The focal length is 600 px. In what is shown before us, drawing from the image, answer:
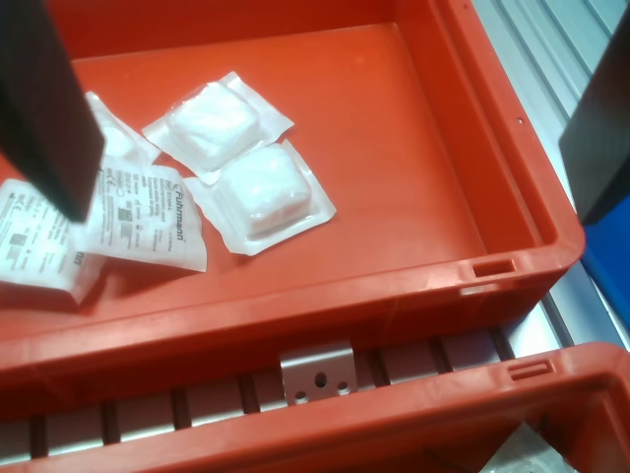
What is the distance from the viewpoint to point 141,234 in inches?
14.35

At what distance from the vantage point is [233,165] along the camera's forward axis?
39.9cm

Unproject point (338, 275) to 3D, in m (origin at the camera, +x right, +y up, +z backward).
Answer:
(0.015, -0.030, -0.395)

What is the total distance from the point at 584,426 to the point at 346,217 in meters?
0.191

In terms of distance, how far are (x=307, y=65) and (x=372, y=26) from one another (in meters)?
0.072

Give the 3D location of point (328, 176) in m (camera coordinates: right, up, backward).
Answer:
(0.009, 0.039, -0.433)

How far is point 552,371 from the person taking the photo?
286 mm

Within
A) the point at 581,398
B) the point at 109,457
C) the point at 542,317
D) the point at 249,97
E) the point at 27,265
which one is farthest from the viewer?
the point at 249,97

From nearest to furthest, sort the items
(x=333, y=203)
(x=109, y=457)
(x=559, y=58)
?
(x=109, y=457) < (x=333, y=203) < (x=559, y=58)

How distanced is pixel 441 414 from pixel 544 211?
13.1 cm

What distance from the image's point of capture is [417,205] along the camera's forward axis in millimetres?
424

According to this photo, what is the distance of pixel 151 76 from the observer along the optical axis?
474 millimetres

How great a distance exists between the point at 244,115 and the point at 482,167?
16.6cm

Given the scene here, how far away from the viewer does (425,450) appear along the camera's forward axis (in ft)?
1.100

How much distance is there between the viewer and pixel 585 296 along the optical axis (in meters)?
0.397

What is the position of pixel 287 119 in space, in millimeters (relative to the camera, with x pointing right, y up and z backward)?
(-21, 83, -450)

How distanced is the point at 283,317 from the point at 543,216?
0.156m

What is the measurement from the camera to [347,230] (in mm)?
412

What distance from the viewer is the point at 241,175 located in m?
0.393

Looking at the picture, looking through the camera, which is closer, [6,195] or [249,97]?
[6,195]

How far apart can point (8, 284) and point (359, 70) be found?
300 millimetres

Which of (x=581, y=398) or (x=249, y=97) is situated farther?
(x=249, y=97)

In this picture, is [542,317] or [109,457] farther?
[542,317]
